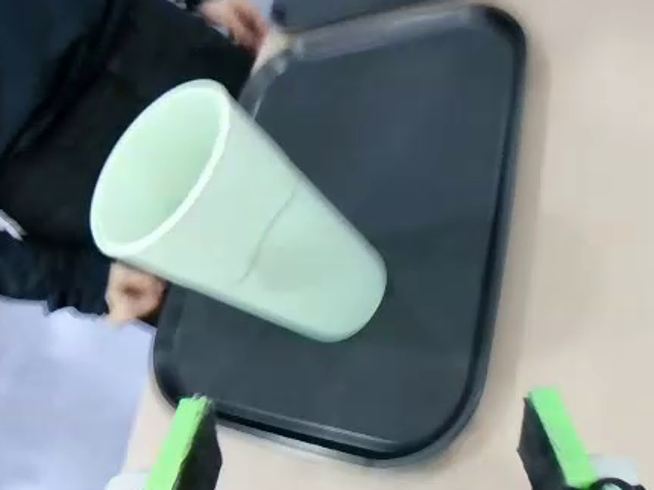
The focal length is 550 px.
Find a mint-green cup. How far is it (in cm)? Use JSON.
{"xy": [204, 207], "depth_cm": 20.9}
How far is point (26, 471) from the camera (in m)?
1.838
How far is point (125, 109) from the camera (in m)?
0.492
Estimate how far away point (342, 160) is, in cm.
39.6
